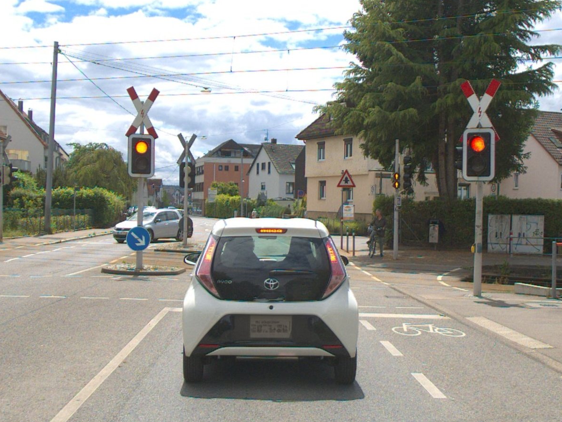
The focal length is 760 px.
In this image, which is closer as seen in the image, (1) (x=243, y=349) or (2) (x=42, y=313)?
(1) (x=243, y=349)

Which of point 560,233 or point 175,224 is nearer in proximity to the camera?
point 560,233

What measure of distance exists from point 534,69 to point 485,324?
18.5m

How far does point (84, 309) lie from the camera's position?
1192 cm

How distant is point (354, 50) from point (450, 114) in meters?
5.62

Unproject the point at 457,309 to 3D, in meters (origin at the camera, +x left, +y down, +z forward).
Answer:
(-3.00, 1.60, 13.02)

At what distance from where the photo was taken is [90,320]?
426 inches

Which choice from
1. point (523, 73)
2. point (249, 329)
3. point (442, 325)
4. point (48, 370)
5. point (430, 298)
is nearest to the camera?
point (249, 329)

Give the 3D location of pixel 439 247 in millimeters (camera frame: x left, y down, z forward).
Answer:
(-6169, 1357, 29853)

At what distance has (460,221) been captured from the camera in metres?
29.6

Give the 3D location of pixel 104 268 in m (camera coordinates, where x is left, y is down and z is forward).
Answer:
(4.89, 1.50, 21.15)

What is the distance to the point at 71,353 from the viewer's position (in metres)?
8.31

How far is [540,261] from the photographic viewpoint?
25649mm

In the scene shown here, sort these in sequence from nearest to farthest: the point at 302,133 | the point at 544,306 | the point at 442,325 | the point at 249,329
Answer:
the point at 249,329
the point at 442,325
the point at 544,306
the point at 302,133

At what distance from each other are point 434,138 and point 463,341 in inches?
821

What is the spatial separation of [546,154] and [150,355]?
57469 millimetres

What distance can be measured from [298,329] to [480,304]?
25.8 feet

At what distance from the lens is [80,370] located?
7.35 m

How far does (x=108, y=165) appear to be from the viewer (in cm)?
7580

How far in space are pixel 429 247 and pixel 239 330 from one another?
24.1 m

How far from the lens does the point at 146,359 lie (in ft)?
26.2

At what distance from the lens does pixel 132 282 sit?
1639cm
